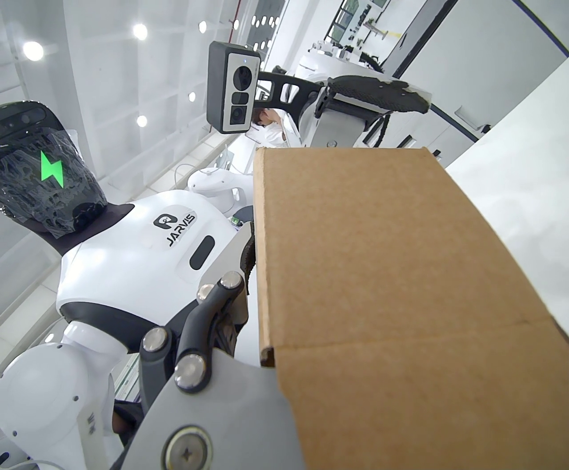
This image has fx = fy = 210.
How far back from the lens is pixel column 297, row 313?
It's about 0.058 m away.
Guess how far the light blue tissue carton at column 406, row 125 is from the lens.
I can't tell, because I don't see any light blue tissue carton.
